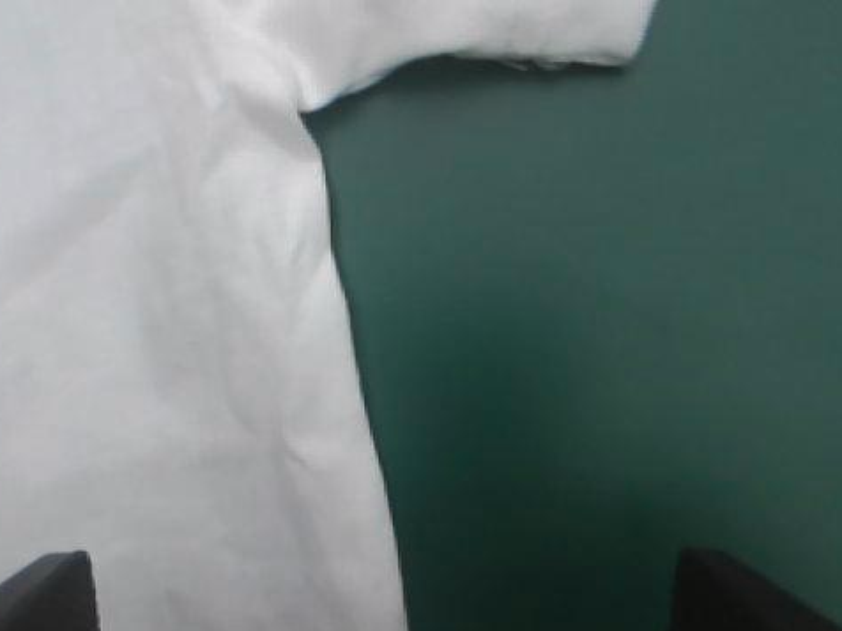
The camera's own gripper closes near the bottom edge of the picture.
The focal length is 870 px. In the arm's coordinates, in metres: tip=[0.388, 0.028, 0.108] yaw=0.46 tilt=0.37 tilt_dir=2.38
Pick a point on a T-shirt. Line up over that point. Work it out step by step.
T-shirt: pixel (76, 334)
Spot straight below the gripper: (396, 568)
Error right in the picture ≈ -0.058 m
Error up in the picture ≈ 0.039 m
Picture right, in the arm's axes = (cos(yaw), sin(yaw)) = (cos(0.46), sin(0.46)) = (0.896, 0.444)
Picture up, in the arm's axes = (-sin(yaw), cos(yaw)) = (-0.444, 0.896)
Move = error right × picture right + error up × picture up = -0.058 × (0.896, 0.444) + 0.039 × (-0.444, 0.896) = (-0.069, 0.009) m
Goal = tip + move = (0.388, 0.028) + (-0.069, 0.009) = (0.319, 0.037) m
Length of the move = √((-0.069)² + 0.009²) = 0.070 m
Lined up before moving (within 0.02 m)? 0.070 ≥ 0.02, so no
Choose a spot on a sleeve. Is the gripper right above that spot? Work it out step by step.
Sleeve: pixel (340, 45)
Spot straight below the gripper: (396, 568)
Error right in the picture ≈ -0.012 m
Error up in the picture ≈ 0.090 m
Picture right, in the arm's axes = (cos(yaw), sin(yaw)) = (cos(0.46), sin(0.46)) = (0.896, 0.444)
Picture up, in the arm's axes = (-sin(yaw), cos(yaw)) = (-0.444, 0.896)
Move = error right × picture right + error up × picture up = -0.012 × (0.896, 0.444) + 0.090 × (-0.444, 0.896) = (-0.051, 0.075) m
Goal = tip + move = (0.388, 0.028) + (-0.051, 0.075) = (0.337, 0.103) m
Length of the move = √((-0.051)² + 0.075²) = 0.091 m
Lined up (within 0.02 m)? 0.091 ≥ 0.02, so no
